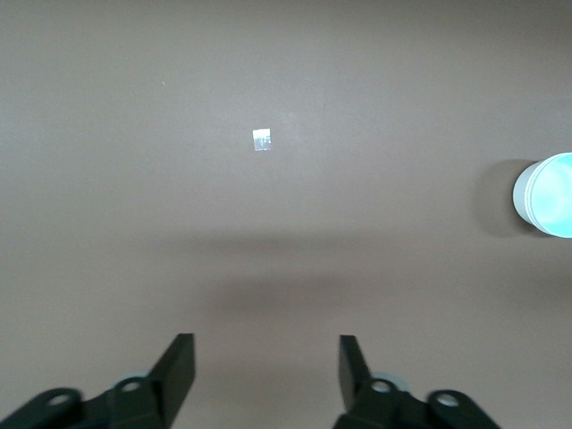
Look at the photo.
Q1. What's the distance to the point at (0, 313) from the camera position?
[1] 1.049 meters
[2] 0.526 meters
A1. 2

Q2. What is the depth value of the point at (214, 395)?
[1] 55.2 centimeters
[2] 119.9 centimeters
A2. 1

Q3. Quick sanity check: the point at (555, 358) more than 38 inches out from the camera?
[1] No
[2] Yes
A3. 1

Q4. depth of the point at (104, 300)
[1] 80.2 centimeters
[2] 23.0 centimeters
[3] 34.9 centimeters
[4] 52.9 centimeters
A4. 4

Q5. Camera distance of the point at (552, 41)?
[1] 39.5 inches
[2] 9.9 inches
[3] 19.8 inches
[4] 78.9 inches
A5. 3

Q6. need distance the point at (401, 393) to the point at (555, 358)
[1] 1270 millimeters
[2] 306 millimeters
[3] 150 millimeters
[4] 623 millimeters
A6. 4

